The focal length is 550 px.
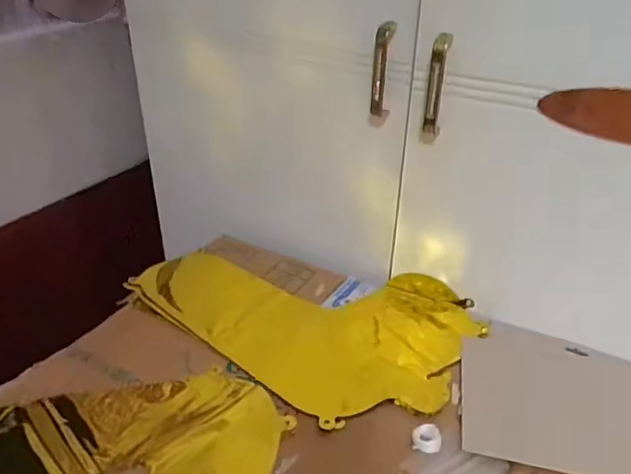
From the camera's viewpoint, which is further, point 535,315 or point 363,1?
point 363,1

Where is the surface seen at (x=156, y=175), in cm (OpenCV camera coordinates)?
(-28.5, -11.0, 98.2)

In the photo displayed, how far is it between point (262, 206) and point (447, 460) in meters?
0.572

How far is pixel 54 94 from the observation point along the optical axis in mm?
1156

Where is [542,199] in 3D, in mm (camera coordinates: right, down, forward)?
(289, -47, 699)

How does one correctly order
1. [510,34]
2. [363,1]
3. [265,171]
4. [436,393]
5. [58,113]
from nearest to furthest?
[436,393] → [510,34] → [363,1] → [265,171] → [58,113]

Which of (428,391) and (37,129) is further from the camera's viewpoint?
(37,129)

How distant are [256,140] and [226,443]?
1.826 feet

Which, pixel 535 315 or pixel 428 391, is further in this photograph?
pixel 535 315

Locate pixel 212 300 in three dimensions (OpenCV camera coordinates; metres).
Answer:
(-0.131, 0.081, 0.696)

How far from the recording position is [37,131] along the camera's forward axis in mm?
1143

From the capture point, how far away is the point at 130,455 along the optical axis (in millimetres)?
506

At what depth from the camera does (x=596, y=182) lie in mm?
676

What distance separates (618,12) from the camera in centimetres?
69.4

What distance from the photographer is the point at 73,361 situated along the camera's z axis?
0.613 metres

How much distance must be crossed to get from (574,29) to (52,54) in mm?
974

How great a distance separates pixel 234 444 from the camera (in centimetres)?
51.3

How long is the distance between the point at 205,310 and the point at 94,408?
17.5 cm

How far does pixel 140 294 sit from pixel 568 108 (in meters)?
0.546

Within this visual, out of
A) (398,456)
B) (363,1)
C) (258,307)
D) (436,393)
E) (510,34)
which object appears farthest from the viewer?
(363,1)

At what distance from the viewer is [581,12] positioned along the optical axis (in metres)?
0.716

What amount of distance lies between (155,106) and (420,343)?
59.1 centimetres

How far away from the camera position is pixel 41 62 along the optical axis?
1.107 metres
